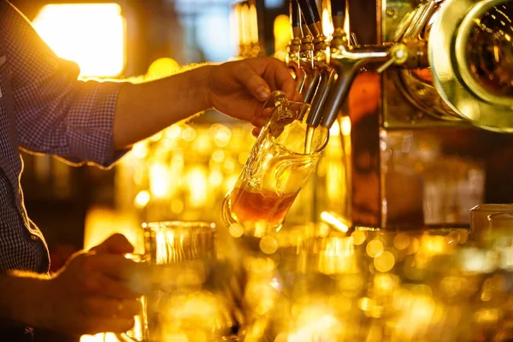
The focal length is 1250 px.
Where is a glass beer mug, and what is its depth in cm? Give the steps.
Pixel: (275, 168)
Endpoints: (244, 233), (304, 103)
Size in the image = √((304 − 244)² + (233 − 103)²) = 143 px
True size ≈ 17.0 cm
Depth = focal length × true size / size in the image = 1250 × 17.0 / 143 = 148.6 cm
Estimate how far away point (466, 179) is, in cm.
174.6
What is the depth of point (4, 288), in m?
1.389
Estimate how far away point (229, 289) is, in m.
1.206
